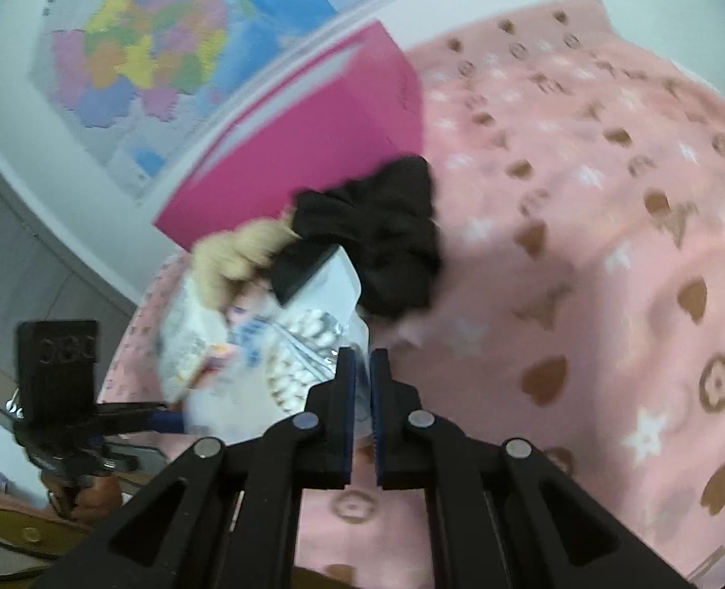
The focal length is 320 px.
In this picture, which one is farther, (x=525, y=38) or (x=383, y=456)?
(x=525, y=38)

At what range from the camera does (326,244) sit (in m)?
0.169

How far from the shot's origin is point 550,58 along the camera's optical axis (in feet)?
0.768

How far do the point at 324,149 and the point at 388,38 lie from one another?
21.2 centimetres

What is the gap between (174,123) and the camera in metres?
0.508

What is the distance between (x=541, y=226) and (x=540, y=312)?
0.160 feet

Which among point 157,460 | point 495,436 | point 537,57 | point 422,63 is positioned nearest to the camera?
point 495,436

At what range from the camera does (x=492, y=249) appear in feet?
0.506

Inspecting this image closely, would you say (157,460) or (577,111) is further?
(577,111)

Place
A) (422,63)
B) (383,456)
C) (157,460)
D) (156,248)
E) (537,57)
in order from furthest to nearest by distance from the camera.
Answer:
(156,248)
(422,63)
(537,57)
(157,460)
(383,456)

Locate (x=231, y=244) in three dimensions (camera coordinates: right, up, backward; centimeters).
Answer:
(-10.4, 3.9, -23.6)

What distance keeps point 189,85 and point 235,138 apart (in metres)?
0.182

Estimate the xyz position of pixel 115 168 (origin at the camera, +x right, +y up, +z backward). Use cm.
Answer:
(-70.0, 34.6, -63.8)

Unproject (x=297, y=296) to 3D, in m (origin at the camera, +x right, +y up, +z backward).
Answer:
(-0.032, -0.001, -0.156)

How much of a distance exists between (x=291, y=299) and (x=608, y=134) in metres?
0.227

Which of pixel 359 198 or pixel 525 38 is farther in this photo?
pixel 525 38

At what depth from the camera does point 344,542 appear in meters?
0.106

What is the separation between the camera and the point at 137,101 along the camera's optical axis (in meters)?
0.456

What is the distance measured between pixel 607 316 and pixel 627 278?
0.020 metres

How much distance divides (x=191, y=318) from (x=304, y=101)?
184mm

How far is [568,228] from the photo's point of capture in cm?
12.8

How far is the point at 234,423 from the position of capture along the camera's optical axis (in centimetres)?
14.8

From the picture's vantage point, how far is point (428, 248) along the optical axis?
14.6cm
